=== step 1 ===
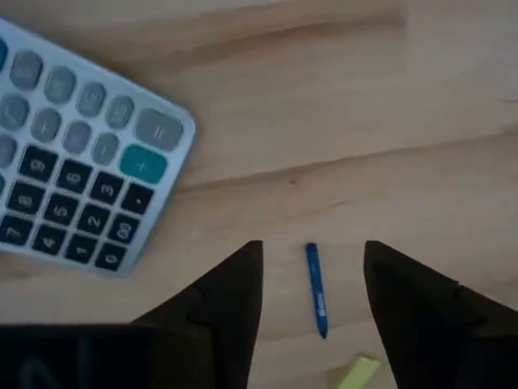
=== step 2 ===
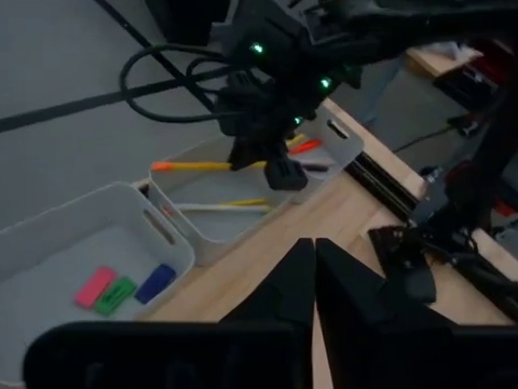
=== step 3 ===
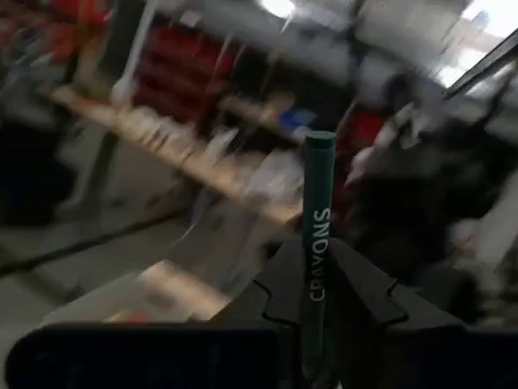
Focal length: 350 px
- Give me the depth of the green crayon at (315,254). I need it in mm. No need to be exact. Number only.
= 95
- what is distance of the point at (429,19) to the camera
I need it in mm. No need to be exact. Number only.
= 3642
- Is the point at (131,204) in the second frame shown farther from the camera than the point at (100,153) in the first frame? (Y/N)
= Y
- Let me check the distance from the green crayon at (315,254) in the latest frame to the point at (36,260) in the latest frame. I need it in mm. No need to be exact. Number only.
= 2240
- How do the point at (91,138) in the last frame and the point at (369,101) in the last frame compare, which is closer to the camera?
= point at (91,138) in the last frame
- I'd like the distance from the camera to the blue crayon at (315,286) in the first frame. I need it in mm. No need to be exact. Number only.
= 257
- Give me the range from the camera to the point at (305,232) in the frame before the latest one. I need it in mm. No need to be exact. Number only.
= 584
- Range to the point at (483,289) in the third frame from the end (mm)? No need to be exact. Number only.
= 278
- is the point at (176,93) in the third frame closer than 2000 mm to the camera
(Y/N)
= N
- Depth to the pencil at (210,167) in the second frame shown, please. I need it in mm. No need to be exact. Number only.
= 524
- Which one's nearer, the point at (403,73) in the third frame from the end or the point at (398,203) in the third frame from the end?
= point at (403,73) in the third frame from the end
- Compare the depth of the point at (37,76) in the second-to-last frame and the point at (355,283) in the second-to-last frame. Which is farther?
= point at (37,76) in the second-to-last frame
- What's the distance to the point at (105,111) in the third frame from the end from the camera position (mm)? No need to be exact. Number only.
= 185
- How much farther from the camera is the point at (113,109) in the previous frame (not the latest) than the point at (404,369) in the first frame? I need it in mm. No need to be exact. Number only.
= 1685
